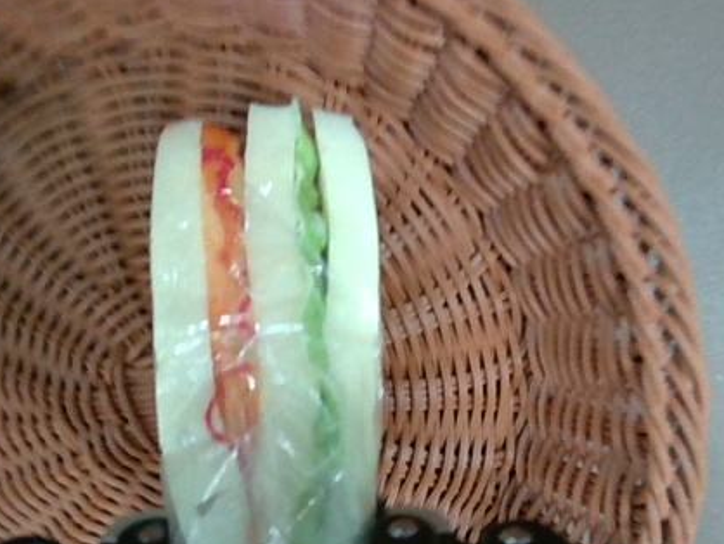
what is distance of point <359, 160> to the camera
(in m) A rough figure will do.
=> 0.14
Point <639, 116> or point <310, 269>: which one is farther away from the camera?
=> point <639, 116>
Give me the range from the camera to point <85, 207>. (in m) A rough figure will do.
=> 0.21
Give me the range from the camera to point <239, 333>. (in m) A rough figure will do.
=> 0.13
What's the distance between point <629, 99> and point <310, 269>, in m? A rough figure will do.
=> 0.14
Give me the depth of point <149, 110>. (in m) A rough figure will do.
=> 0.20
Along the viewing direction, how far away is point <629, 99>, in m? A rough figure will do.
=> 0.21
How far is it from point <85, 207> over to point <639, 116>, in m? A rough figure will do.
=> 0.18
